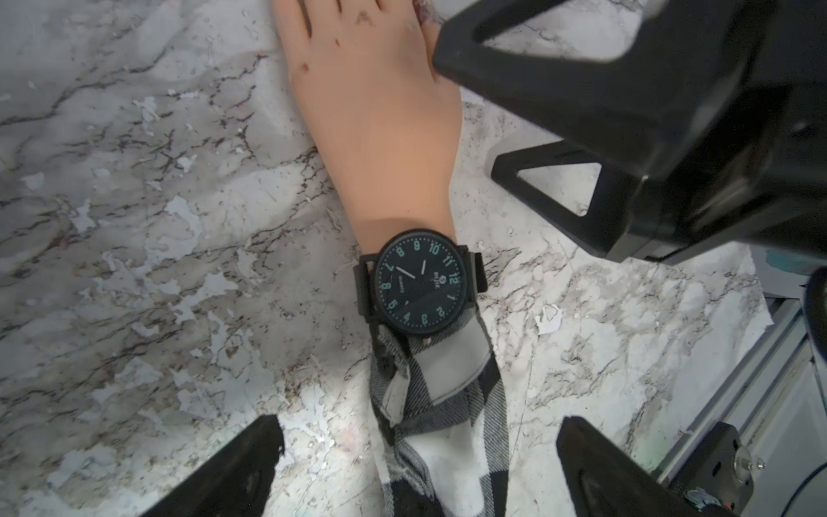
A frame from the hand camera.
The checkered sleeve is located 2.4 cm from the end effector's fingertips.
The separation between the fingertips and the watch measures 4.9 cm.
